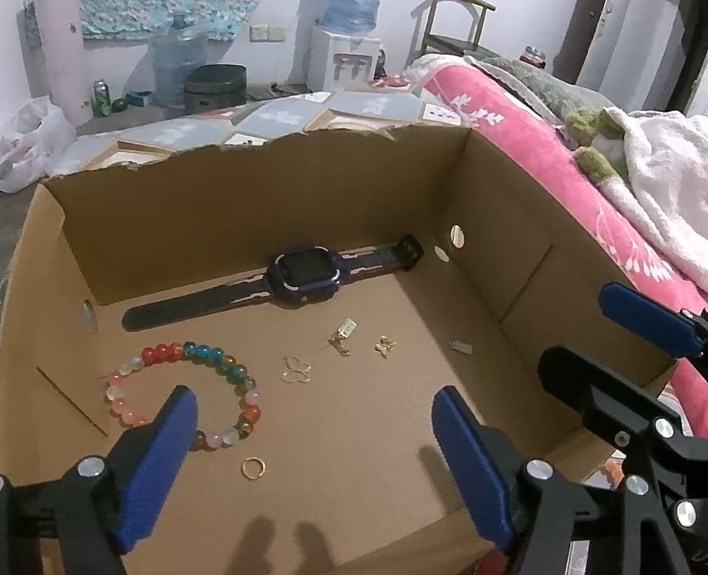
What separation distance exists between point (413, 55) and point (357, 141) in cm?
185.0

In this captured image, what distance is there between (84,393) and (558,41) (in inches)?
105.37

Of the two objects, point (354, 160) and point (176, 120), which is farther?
point (176, 120)

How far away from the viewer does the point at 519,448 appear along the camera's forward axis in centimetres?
21.6

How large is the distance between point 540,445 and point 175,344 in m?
0.250

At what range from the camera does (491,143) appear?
0.783ft

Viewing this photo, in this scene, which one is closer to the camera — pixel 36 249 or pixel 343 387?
pixel 36 249

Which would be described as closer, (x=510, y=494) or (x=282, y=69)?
(x=510, y=494)

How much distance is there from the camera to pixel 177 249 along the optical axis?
21.7 cm

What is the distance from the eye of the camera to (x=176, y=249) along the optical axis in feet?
0.710

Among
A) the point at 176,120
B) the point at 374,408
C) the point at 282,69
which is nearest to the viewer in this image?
the point at 374,408

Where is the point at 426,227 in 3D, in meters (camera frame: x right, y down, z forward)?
(0.061, -0.050, 0.309)

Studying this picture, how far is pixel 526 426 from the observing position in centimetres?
22.8

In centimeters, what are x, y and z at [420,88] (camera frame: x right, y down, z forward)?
(12.3, -34.0, 57.2)

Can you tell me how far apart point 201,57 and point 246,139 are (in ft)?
4.422

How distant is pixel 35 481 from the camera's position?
0.076 m

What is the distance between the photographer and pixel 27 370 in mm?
96

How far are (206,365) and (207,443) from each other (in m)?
0.048

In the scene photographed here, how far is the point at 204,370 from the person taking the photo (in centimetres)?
20.7

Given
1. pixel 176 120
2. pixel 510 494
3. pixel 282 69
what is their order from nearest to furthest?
pixel 510 494 < pixel 176 120 < pixel 282 69

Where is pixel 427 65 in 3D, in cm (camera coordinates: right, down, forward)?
(15.8, -44.4, 64.8)

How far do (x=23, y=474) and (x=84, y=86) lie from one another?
175.7 cm

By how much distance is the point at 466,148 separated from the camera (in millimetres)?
260
